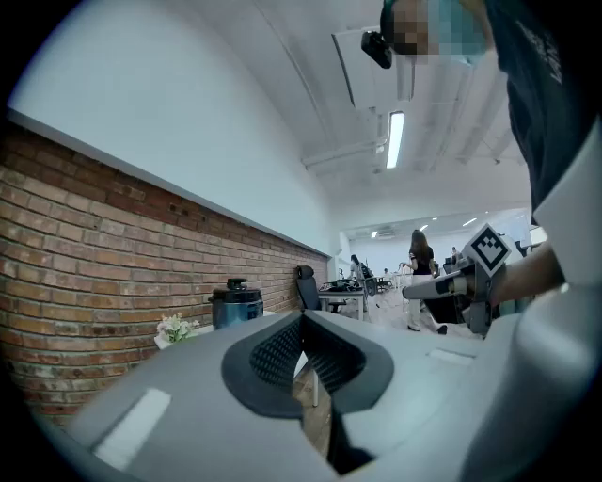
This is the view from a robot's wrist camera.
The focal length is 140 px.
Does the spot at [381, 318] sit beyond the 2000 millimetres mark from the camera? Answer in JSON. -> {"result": true}
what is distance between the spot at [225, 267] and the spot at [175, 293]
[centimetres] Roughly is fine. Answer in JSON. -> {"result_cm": 35}
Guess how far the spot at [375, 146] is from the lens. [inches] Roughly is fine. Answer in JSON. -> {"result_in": 68}
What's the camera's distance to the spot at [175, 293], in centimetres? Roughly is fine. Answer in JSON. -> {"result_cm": 55}
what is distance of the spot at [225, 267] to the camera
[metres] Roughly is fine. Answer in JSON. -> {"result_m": 0.86}
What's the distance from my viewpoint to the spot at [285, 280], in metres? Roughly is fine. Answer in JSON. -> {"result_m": 1.54}
